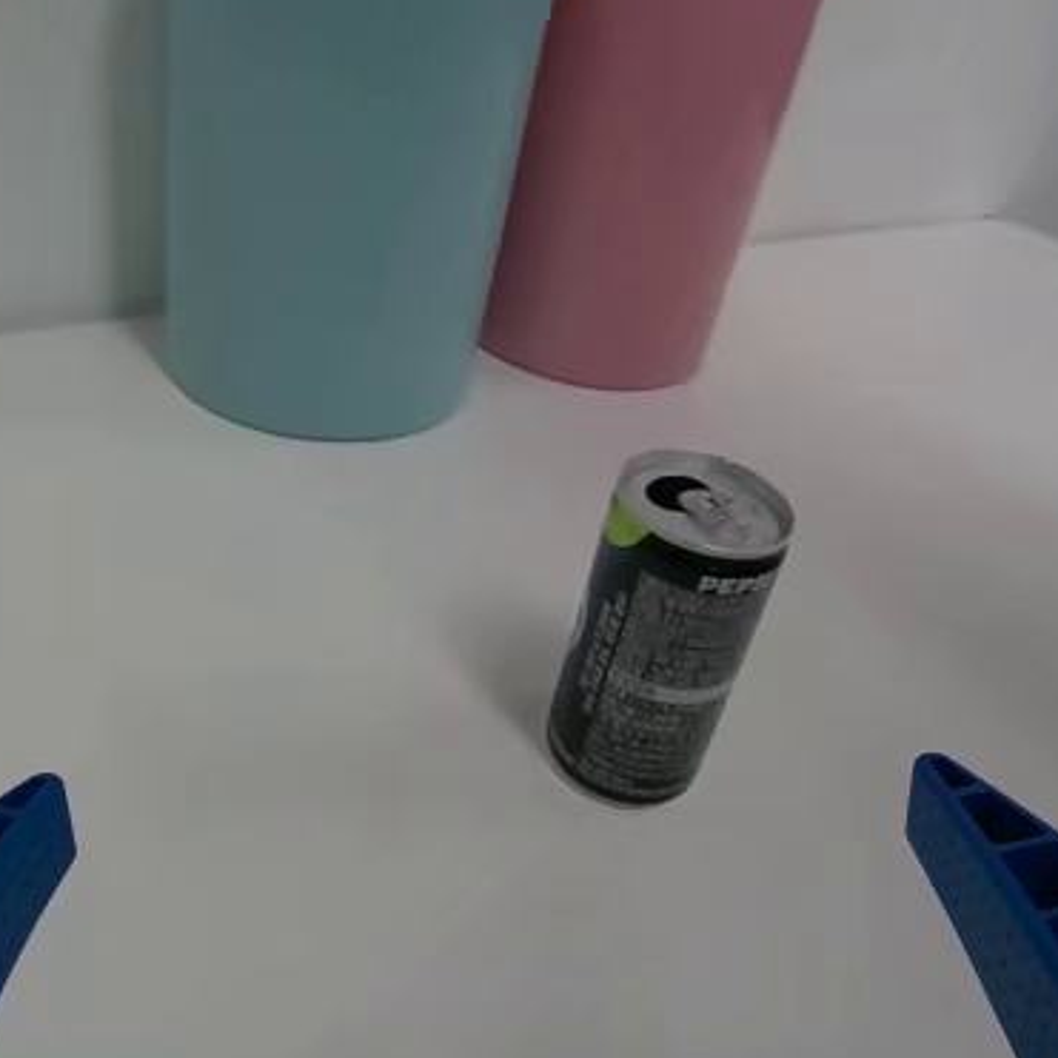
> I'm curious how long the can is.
11.1 cm
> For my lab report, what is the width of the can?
5.1 cm
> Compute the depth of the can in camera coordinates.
31.8 cm
